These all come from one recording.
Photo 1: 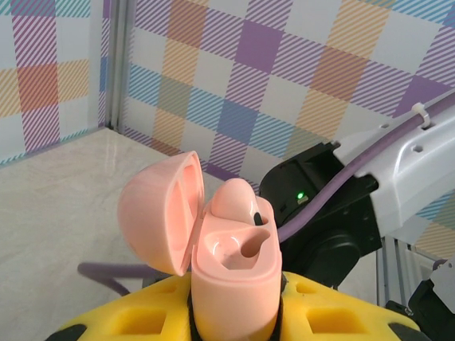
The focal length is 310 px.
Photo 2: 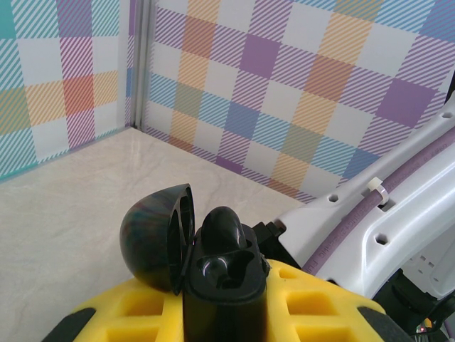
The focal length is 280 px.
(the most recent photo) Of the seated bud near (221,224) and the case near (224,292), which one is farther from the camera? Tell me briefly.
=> The more distant is the seated bud.
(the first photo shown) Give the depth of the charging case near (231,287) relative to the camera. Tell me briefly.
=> Depth: 6.2 centimetres.
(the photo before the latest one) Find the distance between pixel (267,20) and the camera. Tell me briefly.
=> 63.9 centimetres.
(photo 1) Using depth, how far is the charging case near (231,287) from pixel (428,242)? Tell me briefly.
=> Looks like 78.0 centimetres.
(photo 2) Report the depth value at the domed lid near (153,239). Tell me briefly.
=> The camera is 6.3 centimetres from the domed lid near (153,239).
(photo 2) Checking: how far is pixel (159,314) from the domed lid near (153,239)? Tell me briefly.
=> About 1.8 centimetres.
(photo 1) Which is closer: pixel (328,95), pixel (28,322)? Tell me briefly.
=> Pixel (28,322) is the nearer one.
